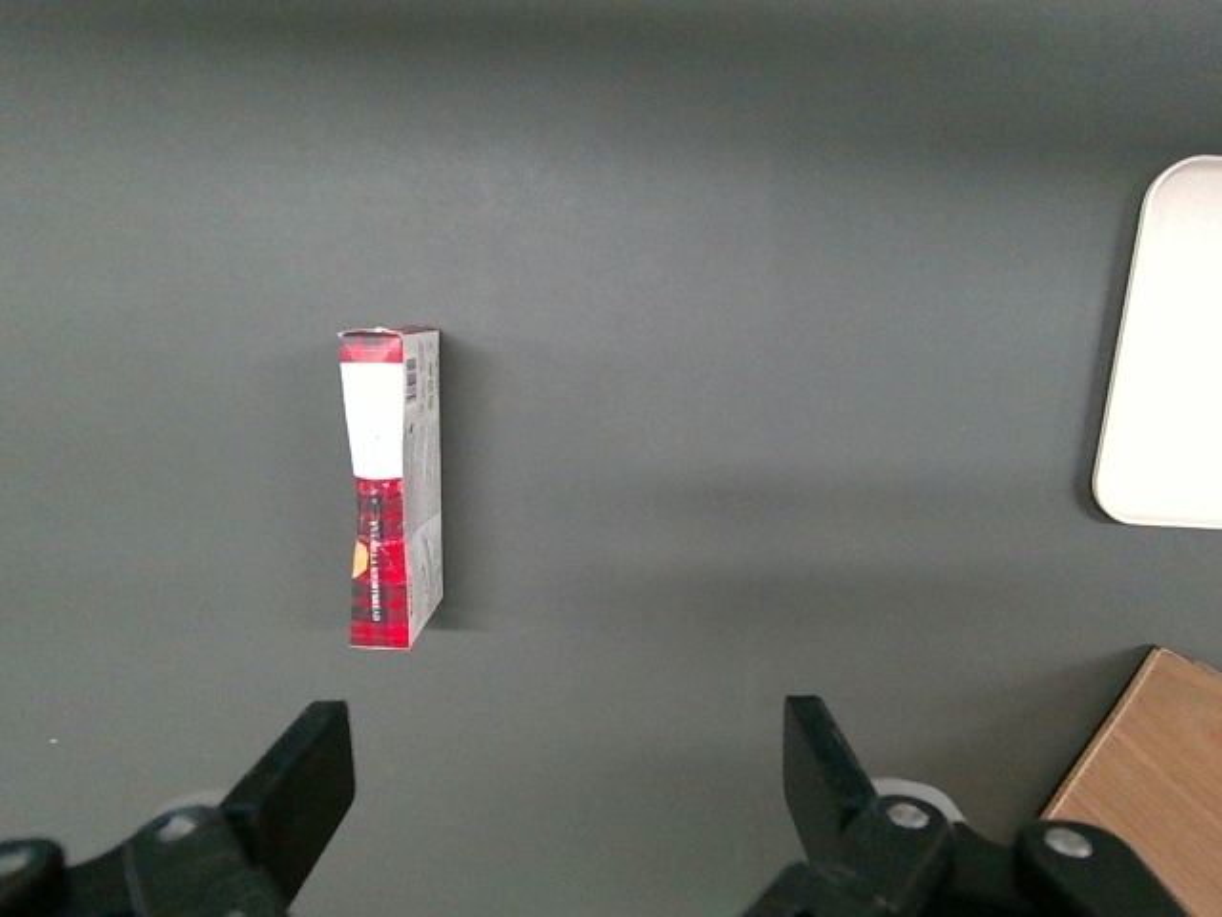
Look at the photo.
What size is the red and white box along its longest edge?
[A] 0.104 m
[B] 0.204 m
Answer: [B] 0.204 m
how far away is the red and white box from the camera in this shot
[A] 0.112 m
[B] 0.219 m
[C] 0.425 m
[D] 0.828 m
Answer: [C] 0.425 m
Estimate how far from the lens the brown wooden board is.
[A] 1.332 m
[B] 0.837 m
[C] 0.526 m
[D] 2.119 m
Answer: [C] 0.526 m
